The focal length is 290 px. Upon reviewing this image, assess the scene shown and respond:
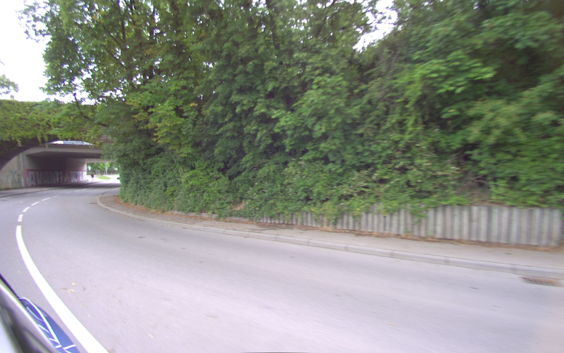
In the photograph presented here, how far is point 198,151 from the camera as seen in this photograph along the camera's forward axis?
1224 centimetres

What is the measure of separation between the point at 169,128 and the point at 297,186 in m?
5.68

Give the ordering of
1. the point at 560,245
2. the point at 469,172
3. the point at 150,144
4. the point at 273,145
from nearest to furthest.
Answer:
the point at 560,245
the point at 469,172
the point at 273,145
the point at 150,144

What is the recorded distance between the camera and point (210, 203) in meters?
11.5

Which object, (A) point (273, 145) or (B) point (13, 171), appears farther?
(B) point (13, 171)

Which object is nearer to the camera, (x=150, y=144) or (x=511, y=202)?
(x=511, y=202)

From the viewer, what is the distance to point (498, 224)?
636cm

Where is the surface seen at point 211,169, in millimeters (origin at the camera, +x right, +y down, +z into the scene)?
(-2689, -246, 11907)

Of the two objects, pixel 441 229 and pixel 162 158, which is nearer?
pixel 441 229

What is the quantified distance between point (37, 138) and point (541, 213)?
33.2 meters

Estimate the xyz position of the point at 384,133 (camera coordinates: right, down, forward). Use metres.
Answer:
(2.95, -1.13, 8.07)

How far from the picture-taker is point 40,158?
43.3 m

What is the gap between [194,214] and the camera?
1181cm

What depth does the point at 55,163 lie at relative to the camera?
1998 inches

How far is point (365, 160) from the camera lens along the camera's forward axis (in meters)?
8.06

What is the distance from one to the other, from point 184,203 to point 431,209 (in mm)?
9172

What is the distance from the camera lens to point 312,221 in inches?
350

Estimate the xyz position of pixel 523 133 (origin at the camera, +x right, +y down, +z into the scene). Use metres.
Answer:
(4.88, -0.81, 5.80)

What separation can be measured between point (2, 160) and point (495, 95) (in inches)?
1595

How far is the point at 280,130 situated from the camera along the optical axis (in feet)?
29.8

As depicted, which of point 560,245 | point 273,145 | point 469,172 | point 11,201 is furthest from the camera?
point 11,201

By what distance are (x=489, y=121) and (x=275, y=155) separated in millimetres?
6191

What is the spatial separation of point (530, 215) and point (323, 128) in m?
4.80
